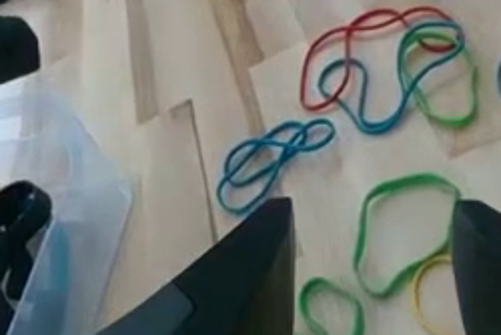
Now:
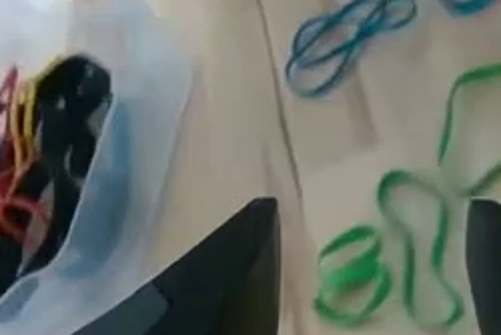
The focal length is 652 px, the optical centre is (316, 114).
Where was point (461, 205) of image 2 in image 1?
[376, 305]
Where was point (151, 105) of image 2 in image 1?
[90, 227]
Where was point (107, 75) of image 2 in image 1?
[48, 198]
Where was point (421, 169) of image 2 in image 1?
[339, 276]
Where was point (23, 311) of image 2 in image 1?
out of view
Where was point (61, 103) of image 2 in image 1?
[1, 227]
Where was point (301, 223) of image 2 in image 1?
hidden
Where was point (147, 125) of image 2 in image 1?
[85, 247]
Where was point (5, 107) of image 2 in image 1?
out of view
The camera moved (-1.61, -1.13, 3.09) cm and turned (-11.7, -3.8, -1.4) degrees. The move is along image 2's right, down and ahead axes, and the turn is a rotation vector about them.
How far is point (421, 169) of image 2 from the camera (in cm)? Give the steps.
Same point in image 1: (339, 276)
Lens distortion: small
Without the rotation = (339, 276) rotated by (11.7, 3.8, 1.4) degrees = (379, 141)
Shift in x = 379 - 421 = -42 px
Pixels from centre = 379 - 316 = 63 px
Depth = (focal length × move right - pixels from centre × move ahead) / shift = (652 × (-1.61) - 63 × 3.09) / (-42) = (-1049.72 - 194.67) / (-42) = -1244.39 / (-42) = 29.6 cm
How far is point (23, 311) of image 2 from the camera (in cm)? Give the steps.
Same point in image 1: out of view, so can't triangulate
Depth ≈ 32.6 cm
